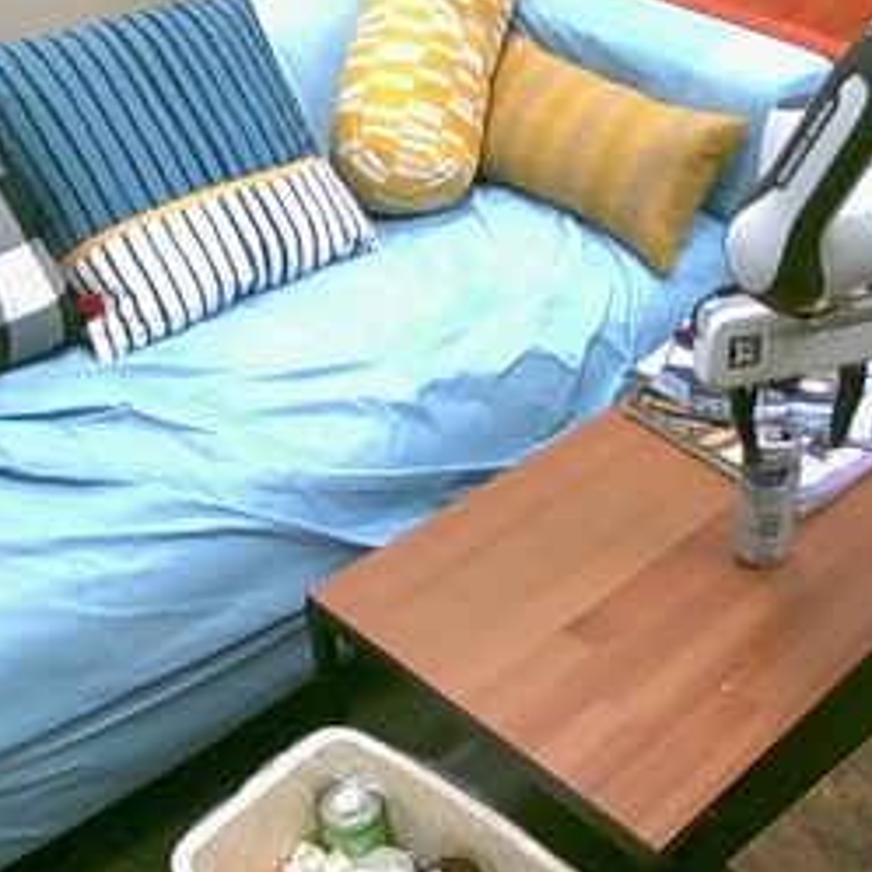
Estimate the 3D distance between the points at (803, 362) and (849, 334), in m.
0.05
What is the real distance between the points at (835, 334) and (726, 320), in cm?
11.0
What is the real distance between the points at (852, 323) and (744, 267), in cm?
22.5
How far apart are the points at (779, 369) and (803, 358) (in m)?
0.02
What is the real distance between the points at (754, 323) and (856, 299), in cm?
9.0
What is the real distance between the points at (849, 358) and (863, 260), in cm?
21.5
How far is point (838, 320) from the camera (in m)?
1.24
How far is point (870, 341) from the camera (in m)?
1.26
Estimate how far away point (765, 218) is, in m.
1.03
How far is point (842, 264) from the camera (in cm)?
105.0
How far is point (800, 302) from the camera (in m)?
1.05
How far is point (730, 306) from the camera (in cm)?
121.2
